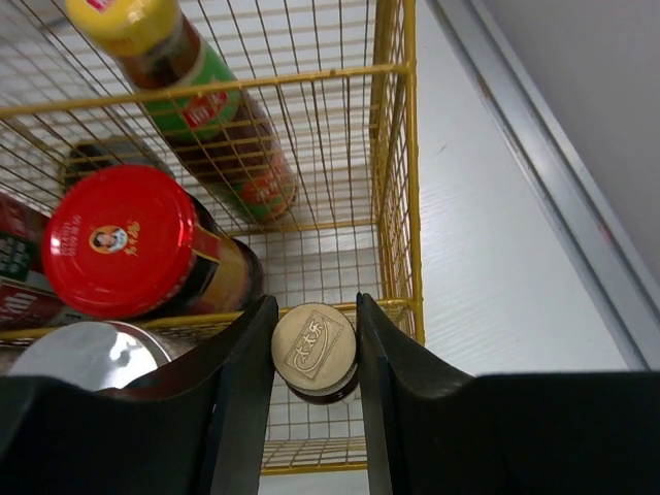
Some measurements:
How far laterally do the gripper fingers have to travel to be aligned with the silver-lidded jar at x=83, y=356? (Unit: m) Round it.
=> 0.08 m left
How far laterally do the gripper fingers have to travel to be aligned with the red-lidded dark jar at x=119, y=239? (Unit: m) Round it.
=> 0.08 m left
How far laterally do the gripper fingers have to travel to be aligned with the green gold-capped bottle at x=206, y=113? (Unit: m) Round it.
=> 0.05 m left
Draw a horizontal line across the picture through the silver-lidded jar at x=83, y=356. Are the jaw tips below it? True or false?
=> False
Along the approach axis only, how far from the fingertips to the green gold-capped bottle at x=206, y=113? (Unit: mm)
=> Roughly 70 mm
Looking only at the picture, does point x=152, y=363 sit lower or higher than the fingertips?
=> Lower
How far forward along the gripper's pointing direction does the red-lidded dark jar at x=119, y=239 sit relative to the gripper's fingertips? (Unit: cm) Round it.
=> Roughly 3 cm
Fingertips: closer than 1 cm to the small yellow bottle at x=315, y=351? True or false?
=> False
